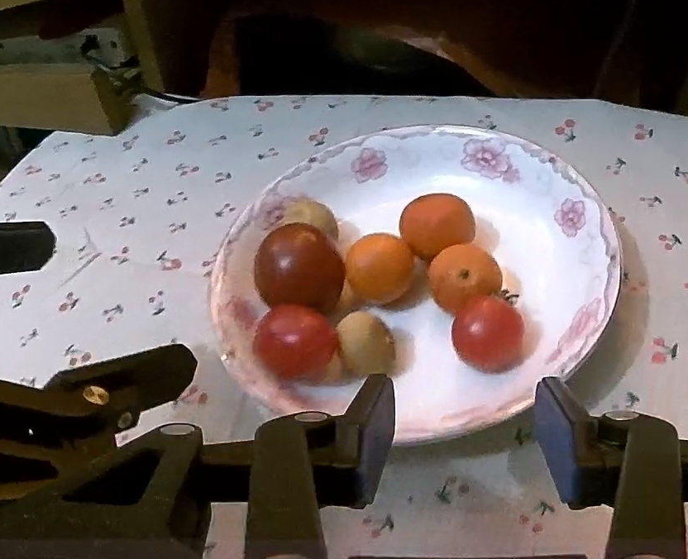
In this image, the depth of the dark red tomato at (299, 268) is roughly 255 mm.
In this image, the depth of the white flowered plate at (550, 255) is roughly 267 mm.
In this image, the depth of the surface at (108, 278) is roughly 337 mm.
In this image, the depth of the surface at (306, 4) is roughly 436 mm.
In this image, the depth of the surface at (159, 77) is roughly 456 mm.
In this image, the depth of the surface at (659, 146) is roughly 309 mm.
Judging by eye, the surface at (131, 180) is 398 mm from the camera.
